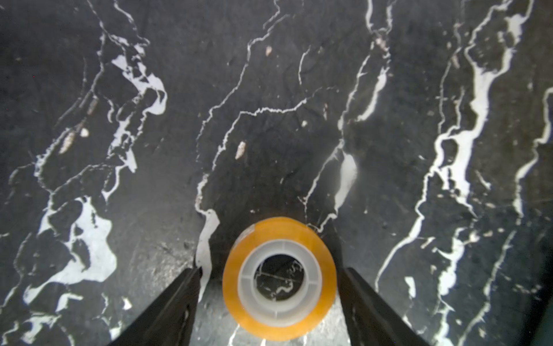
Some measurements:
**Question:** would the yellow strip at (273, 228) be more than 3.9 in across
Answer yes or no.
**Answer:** No.

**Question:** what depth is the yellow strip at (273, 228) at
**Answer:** The camera is 8.9 cm from the yellow strip at (273, 228).

